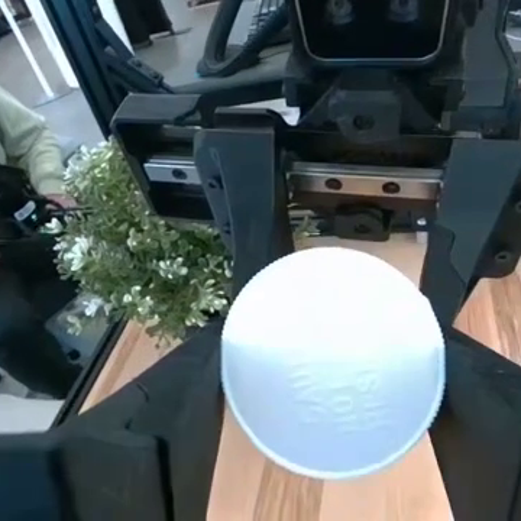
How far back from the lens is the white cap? About 0.092 metres.
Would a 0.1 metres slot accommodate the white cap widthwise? Yes
